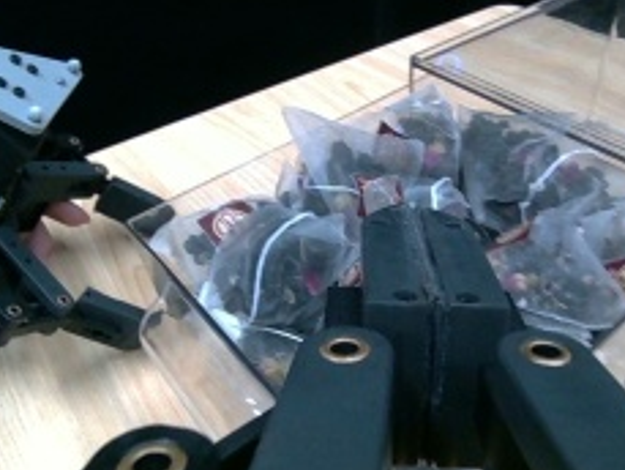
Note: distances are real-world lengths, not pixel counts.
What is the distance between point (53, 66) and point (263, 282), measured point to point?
15.2 cm
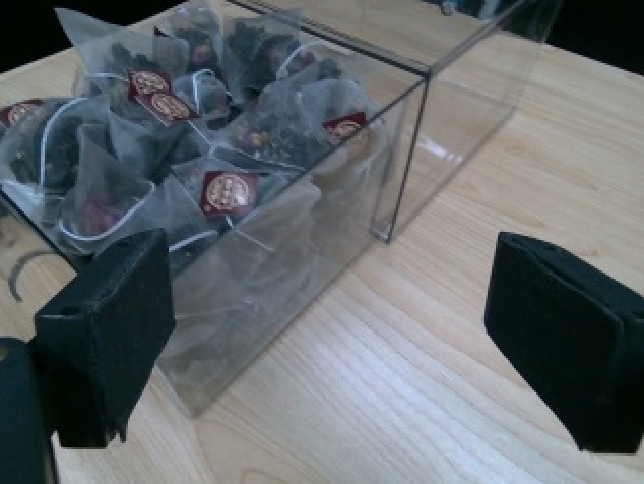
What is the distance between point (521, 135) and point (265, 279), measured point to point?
26.0 cm
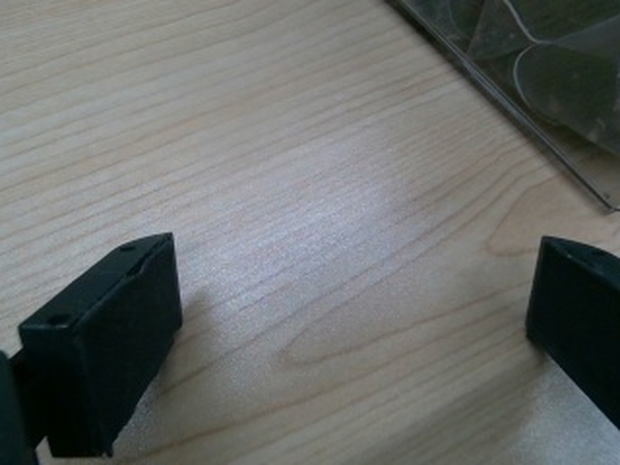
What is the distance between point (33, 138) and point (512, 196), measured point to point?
17.4 cm
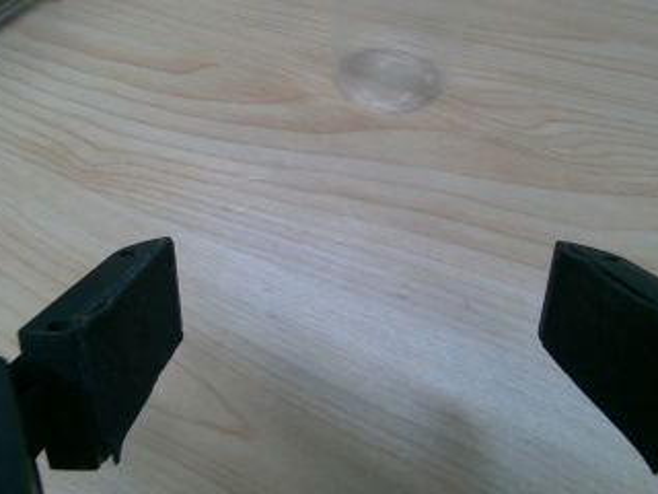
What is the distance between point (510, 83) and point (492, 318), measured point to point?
11.8 cm
